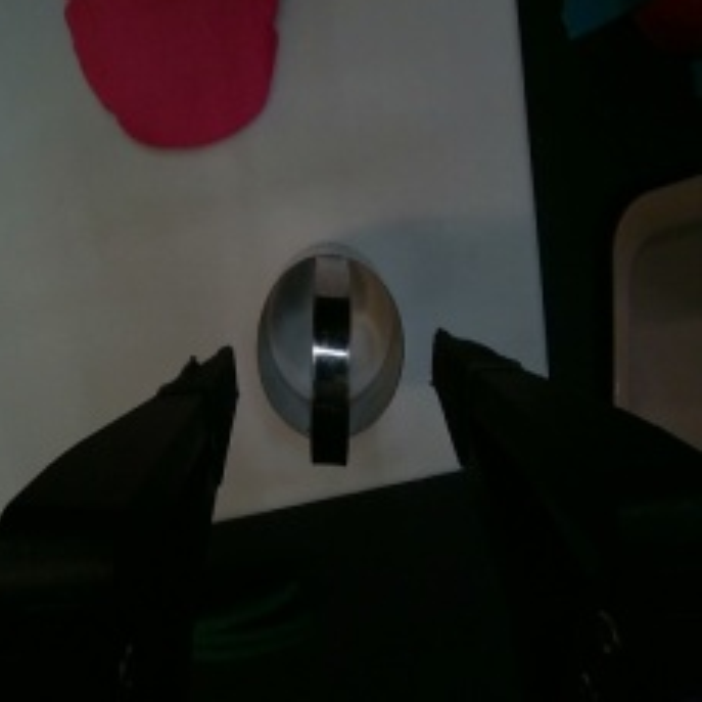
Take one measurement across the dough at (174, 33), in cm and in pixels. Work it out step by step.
True size ≈ 8.6 cm
Edge pixels: (72, 33), (277, 33)
Apparent size = 277 - 72 = 205 px
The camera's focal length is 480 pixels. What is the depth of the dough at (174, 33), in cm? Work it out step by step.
Distance = focal length × true size / apparent size = 480 × 8.6 / 205 = 20.1 cm
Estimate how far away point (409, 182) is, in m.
0.202
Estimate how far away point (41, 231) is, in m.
0.211
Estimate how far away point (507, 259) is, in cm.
20.5
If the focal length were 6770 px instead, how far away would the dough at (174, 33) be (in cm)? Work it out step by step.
Distance = focal length × true size / apparent size = 6770 × 8.6 / 205 = 284.0 cm
